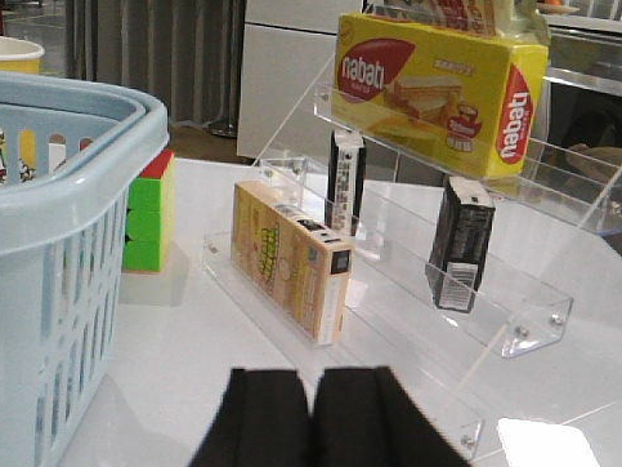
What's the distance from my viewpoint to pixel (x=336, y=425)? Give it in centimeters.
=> 9.6cm
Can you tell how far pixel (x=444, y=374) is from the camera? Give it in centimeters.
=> 48.0cm
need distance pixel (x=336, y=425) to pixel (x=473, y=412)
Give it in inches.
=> 14.7in
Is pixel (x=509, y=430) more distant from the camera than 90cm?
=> No
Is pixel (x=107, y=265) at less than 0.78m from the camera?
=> Yes
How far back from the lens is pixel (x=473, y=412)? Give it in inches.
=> 17.4in
